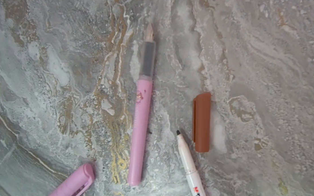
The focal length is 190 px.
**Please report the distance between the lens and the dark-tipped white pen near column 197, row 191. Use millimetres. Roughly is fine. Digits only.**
134

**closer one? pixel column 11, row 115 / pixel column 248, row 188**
pixel column 248, row 188

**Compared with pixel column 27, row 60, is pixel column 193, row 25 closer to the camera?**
Yes

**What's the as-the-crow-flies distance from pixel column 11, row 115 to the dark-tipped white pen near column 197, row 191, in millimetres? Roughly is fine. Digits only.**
191

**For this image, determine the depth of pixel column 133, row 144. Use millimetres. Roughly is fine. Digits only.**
157

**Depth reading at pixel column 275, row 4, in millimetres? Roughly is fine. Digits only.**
142

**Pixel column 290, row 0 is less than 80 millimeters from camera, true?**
No

